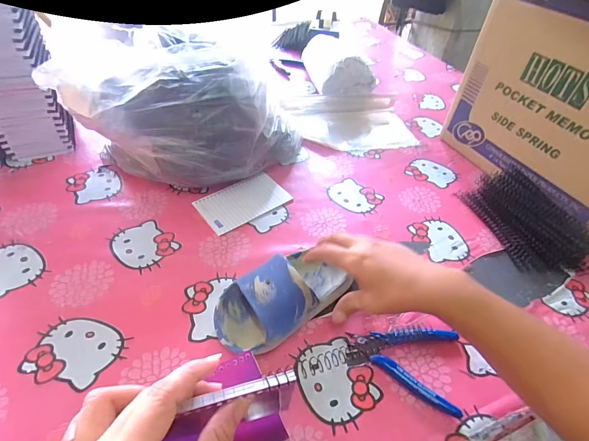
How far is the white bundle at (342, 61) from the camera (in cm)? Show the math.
Edge pixels: (303, 65), (368, 65)
Actual size parallel to the image plane ≈ 14.6 cm
Size in pixels = 368 − 303 = 65 px
Focal length ≈ 340 px
Depth = focal length × actual size ÷ size in pixels = 340 × 14.6 ÷ 65 = 76.4 cm
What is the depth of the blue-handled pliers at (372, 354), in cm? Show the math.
Edge pixels: (348, 334), (458, 334)
Actual size parallel to the image plane ≈ 11.5 cm
Size in pixels = 458 − 348 = 110 px
Depth = focal length × actual size ÷ size in pixels = 340 × 11.5 ÷ 110 = 35.5 cm
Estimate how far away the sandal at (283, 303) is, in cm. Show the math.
Edge pixels: (227, 349), (334, 266)
Actual size parallel to the image plane ≈ 15.0 cm
Size in pixels = √((334 − 227)² + (349 − 266)²) = 135 px
Depth = focal length × actual size ÷ size in pixels = 340 × 15.0 ÷ 135 = 37.8 cm
